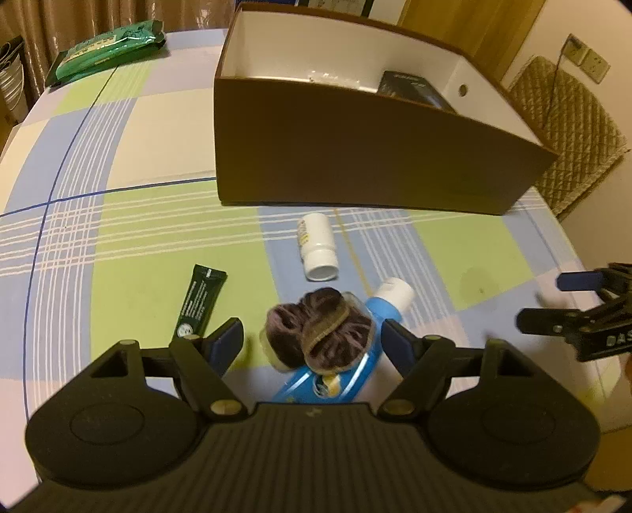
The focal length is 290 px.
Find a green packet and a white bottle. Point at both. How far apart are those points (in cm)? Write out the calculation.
Green packet: pixel (134, 42), depth ≈ 32.1 cm
White bottle: pixel (316, 244), depth ≈ 21.7 cm
Difference across the image ≈ 44.8 cm
Depth difference = 32.1 − 21.7 = 10.4 cm
Total distance = √(difference across the image² + depth difference²) = √(44.8² + 10.4²) = 46.0 cm
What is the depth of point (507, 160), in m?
0.23
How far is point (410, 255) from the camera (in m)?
0.26
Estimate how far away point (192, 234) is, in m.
0.23
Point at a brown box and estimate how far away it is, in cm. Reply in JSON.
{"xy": [295, 139], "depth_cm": 19.6}
